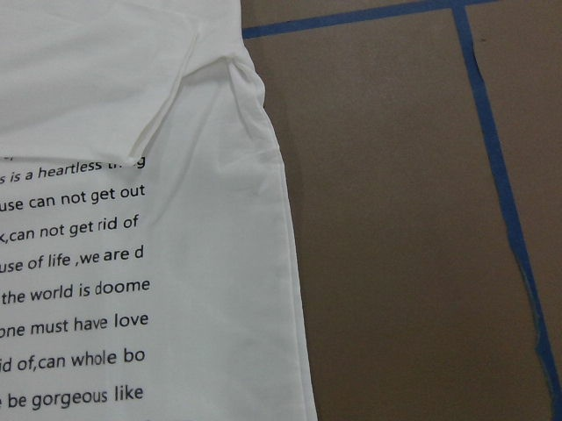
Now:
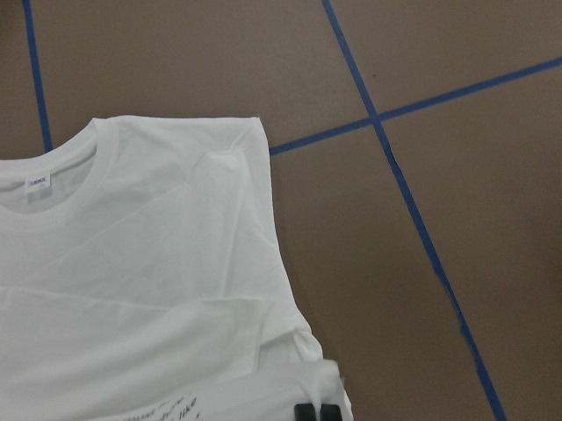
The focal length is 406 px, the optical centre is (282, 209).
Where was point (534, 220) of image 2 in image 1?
out of view
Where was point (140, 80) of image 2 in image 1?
out of view
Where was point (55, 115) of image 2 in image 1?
out of view
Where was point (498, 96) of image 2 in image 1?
out of view
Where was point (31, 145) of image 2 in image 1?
out of view
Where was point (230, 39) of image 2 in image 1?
out of view
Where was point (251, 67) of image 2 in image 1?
out of view
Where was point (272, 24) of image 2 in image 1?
out of view
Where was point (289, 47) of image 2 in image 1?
out of view
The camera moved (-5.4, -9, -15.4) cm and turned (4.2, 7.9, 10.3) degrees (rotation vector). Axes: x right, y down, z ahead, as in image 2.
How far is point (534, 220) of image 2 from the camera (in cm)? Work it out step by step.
In image 1: out of view, so can't triangulate
Estimated depth ~ 42.5 cm
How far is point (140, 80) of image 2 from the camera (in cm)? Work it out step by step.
In image 1: out of view, so can't triangulate
Estimated depth ~ 48.9 cm
